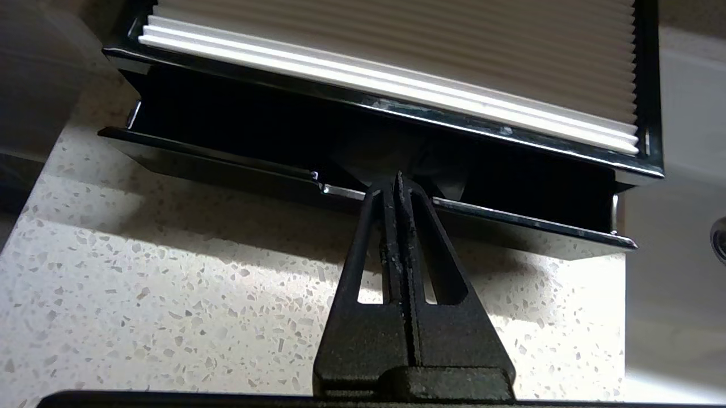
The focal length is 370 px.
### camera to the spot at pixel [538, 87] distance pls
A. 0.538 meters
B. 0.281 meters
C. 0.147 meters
C.

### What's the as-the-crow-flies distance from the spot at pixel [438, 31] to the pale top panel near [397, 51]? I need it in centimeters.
2.1 centimeters

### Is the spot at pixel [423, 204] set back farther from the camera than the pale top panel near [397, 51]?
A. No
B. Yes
A.

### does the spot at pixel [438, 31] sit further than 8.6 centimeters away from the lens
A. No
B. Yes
B.

